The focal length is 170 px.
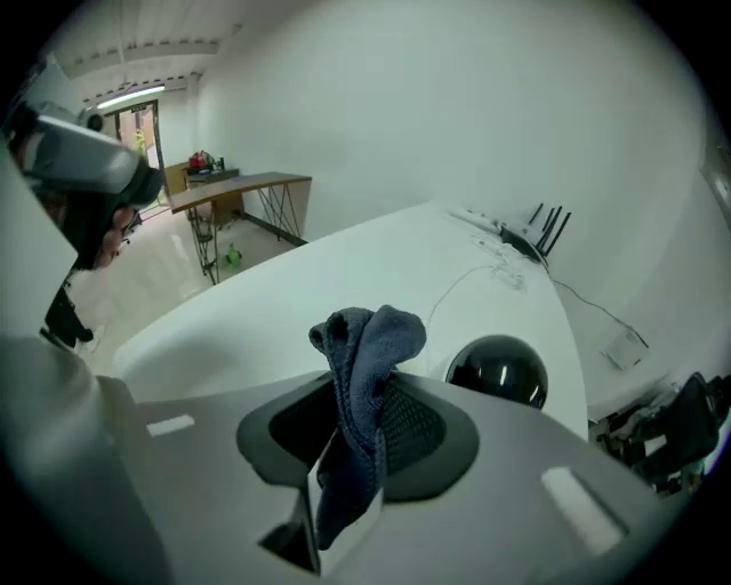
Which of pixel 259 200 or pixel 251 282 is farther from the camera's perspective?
pixel 259 200

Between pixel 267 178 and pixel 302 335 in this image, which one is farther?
pixel 267 178

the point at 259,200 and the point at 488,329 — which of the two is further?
the point at 259,200

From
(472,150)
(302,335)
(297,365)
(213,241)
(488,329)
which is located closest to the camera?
(297,365)

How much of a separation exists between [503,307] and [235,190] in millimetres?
1389

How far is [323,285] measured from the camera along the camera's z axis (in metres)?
0.263

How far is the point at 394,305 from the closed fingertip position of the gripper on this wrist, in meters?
0.154

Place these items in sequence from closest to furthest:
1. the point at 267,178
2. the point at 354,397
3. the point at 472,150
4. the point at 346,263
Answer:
1. the point at 354,397
2. the point at 346,263
3. the point at 472,150
4. the point at 267,178

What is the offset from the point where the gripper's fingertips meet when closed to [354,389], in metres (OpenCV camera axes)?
(0.003, 0.000, -0.026)

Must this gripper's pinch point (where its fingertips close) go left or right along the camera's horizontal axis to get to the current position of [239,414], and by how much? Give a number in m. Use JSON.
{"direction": "left", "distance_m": 0.041}

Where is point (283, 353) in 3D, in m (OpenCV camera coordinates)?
(-0.087, 0.075, 0.173)

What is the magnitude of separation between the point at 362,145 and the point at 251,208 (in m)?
1.938

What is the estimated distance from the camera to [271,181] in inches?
41.25

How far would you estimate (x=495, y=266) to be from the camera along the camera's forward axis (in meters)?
0.390

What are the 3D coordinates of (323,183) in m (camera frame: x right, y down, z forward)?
(-0.301, -0.803, 1.212)

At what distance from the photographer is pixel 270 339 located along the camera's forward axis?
182mm

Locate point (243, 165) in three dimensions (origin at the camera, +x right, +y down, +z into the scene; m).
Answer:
(-1.522, -1.556, 1.680)

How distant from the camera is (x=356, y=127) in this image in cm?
84.7

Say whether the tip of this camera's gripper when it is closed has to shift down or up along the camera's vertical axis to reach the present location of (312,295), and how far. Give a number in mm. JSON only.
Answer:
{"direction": "up", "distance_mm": 40}

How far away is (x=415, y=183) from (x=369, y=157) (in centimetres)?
33.9

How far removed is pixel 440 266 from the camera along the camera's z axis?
0.348 metres

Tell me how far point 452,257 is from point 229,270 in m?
1.826

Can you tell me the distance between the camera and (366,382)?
0.267 feet

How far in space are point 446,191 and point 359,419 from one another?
1.021 m

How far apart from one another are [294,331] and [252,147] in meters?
2.350

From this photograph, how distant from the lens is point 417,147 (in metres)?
0.752

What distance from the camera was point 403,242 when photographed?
0.409m
